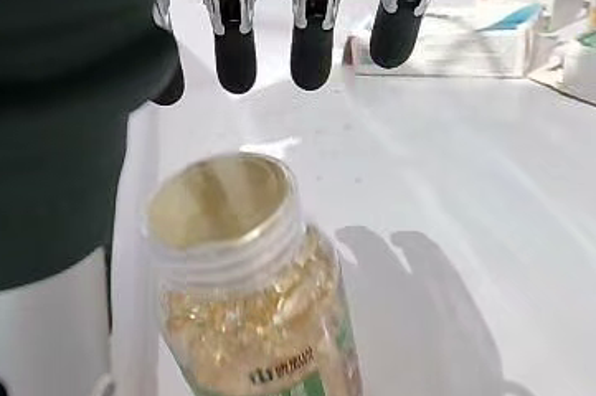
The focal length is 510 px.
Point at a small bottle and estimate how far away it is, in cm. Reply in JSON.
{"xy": [253, 304], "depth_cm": 12.9}
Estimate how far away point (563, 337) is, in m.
0.18
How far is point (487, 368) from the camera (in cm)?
18.0
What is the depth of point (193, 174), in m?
0.14
